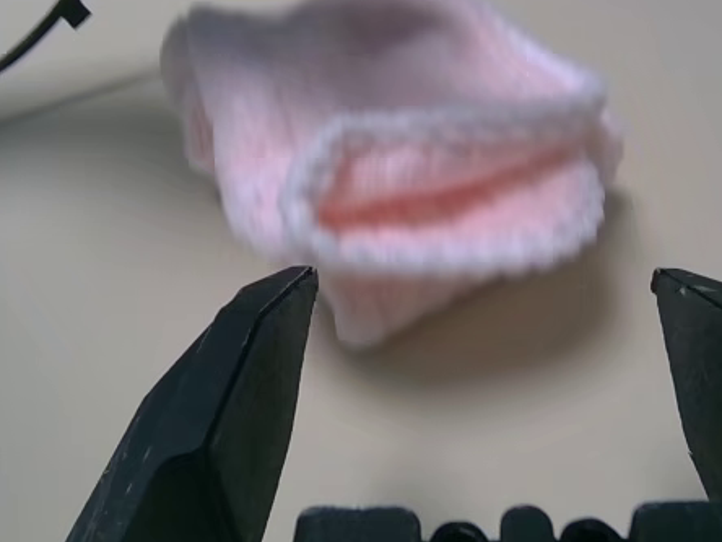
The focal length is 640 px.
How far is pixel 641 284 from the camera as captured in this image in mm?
212

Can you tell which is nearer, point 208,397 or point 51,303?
point 208,397

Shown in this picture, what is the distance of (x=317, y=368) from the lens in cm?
19.3

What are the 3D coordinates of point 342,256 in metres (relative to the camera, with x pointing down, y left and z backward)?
(-0.004, 0.004, -0.166)

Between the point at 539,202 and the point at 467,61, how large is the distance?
0.069m

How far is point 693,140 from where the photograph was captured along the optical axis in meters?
0.271

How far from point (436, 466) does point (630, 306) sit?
87 millimetres

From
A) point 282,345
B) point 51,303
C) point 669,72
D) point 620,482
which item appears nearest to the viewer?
point 282,345

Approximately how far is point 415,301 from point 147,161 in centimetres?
14.5

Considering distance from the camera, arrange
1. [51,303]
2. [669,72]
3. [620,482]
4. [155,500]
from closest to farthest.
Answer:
[155,500]
[620,482]
[51,303]
[669,72]

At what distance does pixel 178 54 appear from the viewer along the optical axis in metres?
0.235

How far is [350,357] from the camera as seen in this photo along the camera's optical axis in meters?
0.196

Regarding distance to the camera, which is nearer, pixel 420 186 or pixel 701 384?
pixel 701 384

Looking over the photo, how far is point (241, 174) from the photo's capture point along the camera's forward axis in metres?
0.191

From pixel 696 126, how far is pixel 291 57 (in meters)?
0.188

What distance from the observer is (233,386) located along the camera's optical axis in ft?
0.292

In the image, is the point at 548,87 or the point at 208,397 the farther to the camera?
the point at 548,87

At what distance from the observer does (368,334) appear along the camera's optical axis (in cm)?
19.0

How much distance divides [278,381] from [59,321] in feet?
0.441

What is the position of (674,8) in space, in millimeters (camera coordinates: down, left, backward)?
(-164, -196, -375)

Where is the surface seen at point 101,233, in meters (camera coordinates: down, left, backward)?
(-0.014, 0.095, -0.242)

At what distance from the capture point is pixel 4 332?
21.0cm

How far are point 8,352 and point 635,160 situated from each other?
24.3 cm
